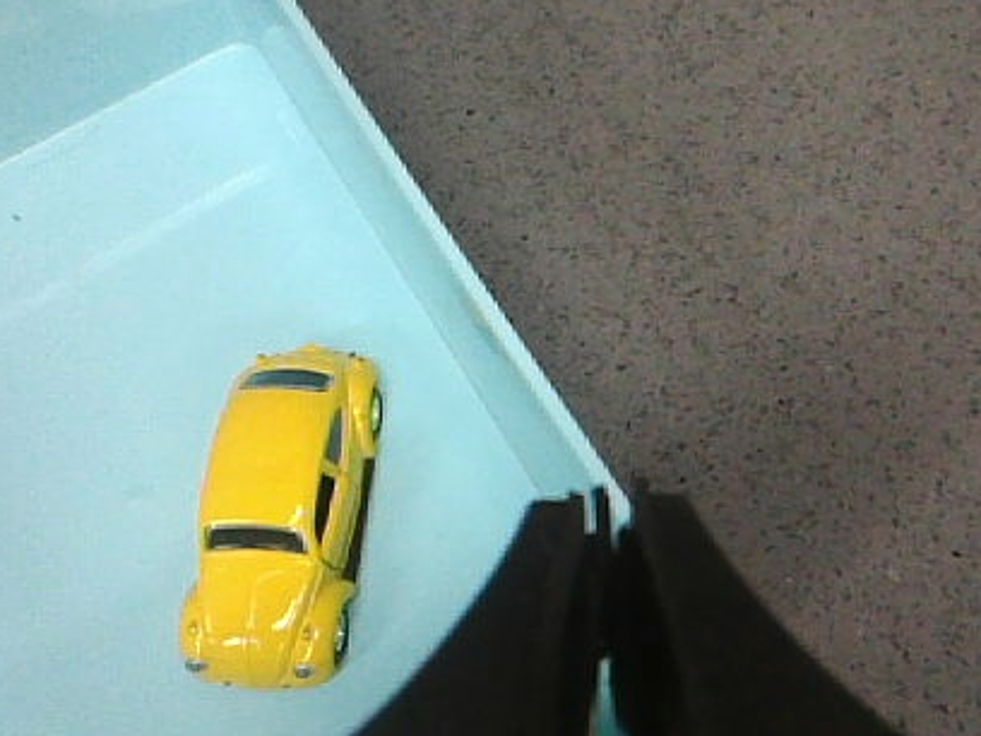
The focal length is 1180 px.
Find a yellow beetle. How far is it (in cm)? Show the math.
Position in the image: (296, 441)
Endpoints: (254, 683), (310, 346)
Apparent size = √((310 - 254)² + (683 - 346)²) = 342 px
Physical size ≈ 10.2 cm
Distance from the camera = focal length × physical size / apparent size = 1180 × 10.2 / 342 = 35.2 cm
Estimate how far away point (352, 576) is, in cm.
36.3
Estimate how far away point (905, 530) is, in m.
0.37
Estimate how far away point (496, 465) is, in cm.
38.2
